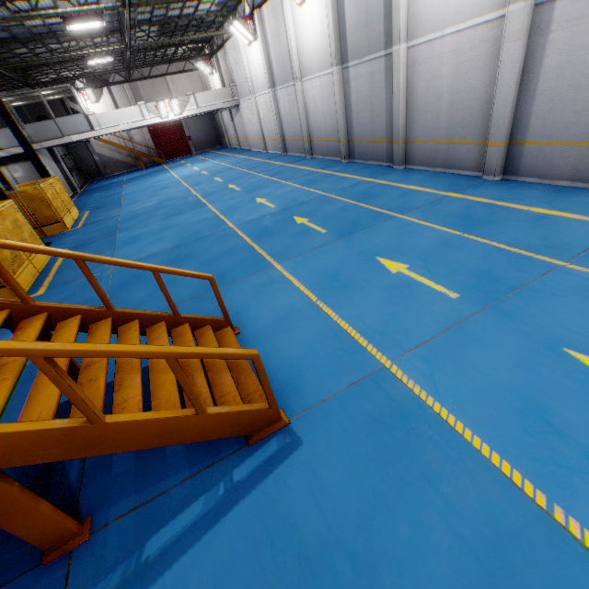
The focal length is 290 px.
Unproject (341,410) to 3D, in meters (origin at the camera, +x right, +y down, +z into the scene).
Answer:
(0.59, 1.45, 3.66)

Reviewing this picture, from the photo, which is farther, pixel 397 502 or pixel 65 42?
pixel 65 42

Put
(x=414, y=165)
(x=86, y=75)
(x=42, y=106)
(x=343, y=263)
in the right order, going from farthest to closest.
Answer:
(x=42, y=106) > (x=86, y=75) > (x=414, y=165) > (x=343, y=263)

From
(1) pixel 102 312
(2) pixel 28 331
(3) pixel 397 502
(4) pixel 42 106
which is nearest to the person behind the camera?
(3) pixel 397 502

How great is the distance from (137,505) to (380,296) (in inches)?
180

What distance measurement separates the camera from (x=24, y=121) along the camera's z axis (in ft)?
96.0

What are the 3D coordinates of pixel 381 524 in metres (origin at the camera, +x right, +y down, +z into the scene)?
(0.78, 2.07, 2.65)

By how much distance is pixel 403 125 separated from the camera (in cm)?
1156

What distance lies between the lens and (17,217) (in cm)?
1037

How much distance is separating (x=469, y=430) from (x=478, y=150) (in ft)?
31.8

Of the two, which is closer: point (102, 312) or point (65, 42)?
point (102, 312)

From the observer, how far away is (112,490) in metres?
3.38

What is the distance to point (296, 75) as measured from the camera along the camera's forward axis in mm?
16469

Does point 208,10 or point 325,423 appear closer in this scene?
point 325,423

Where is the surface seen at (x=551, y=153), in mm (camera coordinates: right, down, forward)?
(6861, -3768, 7855)

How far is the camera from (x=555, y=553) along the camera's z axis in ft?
7.53

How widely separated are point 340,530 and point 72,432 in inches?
98.6

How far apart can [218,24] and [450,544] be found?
3198 cm

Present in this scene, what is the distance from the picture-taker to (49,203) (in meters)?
14.2

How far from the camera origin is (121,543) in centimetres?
292

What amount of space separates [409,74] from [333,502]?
13158 mm

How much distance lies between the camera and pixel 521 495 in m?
2.63

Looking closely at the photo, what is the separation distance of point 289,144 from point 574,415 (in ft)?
71.4
